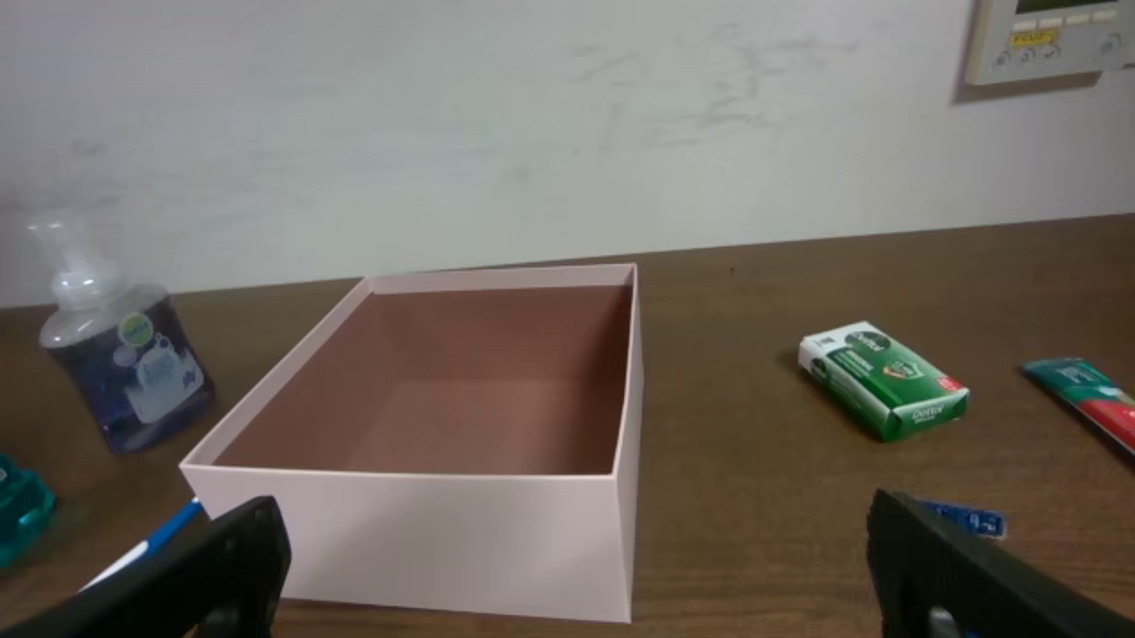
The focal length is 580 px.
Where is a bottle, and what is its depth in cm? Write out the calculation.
Pixel: (112, 335)
Edges: (36, 216), (178, 429)
Apparent size = sqrt((178 - 36)**2 + (429 - 216)**2) = 256 px
Actual size ~ 17.2 cm
Distance = focal length * actual size / apparent size = 580 * 17.2 / 256 = 39.0 cm
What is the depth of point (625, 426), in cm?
24.2
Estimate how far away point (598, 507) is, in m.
0.217
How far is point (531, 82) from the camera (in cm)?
55.2
